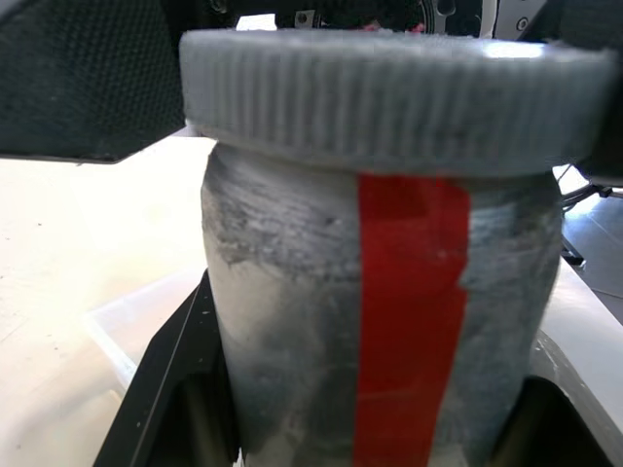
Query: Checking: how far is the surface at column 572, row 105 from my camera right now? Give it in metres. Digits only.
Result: 0.049
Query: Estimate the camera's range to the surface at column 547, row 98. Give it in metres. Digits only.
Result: 0.048
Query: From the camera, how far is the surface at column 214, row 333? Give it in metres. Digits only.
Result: 0.065
